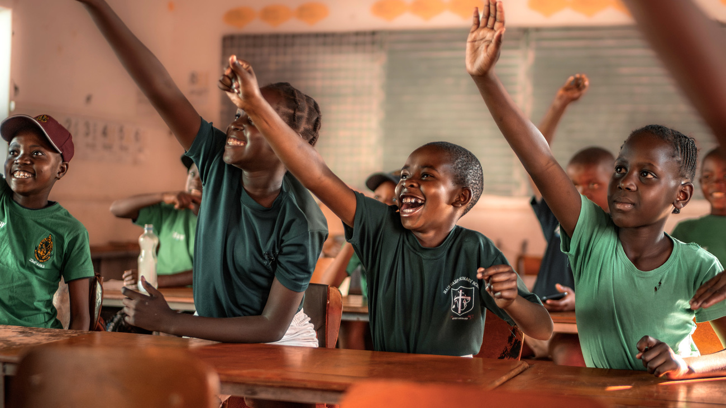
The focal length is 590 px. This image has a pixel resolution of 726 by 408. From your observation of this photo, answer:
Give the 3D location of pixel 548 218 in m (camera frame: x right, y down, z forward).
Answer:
(0.98, 0.08, 3.14)

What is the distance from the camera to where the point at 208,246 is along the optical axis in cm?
175

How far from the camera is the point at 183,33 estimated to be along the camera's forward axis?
5379mm

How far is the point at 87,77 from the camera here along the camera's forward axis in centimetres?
431

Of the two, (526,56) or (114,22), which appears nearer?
(114,22)

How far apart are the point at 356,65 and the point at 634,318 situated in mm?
3951

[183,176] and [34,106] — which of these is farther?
[183,176]

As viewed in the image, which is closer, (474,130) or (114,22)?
(114,22)

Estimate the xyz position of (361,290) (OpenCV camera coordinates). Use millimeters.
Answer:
(-9, 542, 3711)

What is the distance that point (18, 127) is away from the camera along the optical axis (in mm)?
2156

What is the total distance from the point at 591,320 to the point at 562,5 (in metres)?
3.80

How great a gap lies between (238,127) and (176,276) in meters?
1.66

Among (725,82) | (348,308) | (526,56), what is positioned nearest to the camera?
(725,82)

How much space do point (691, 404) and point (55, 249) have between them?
194 centimetres

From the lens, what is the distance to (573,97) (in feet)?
7.31

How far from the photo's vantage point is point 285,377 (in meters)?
1.15

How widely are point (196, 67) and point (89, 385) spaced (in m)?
4.76

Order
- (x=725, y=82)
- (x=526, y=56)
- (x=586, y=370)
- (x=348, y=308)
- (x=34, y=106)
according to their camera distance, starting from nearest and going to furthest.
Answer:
(x=725, y=82), (x=586, y=370), (x=348, y=308), (x=34, y=106), (x=526, y=56)

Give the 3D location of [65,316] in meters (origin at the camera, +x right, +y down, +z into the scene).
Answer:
(-1.18, 0.44, 2.35)

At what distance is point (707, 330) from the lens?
5.72 ft

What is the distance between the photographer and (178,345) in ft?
4.76

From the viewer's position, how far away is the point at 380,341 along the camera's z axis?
1.68 metres

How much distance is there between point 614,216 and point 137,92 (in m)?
4.19
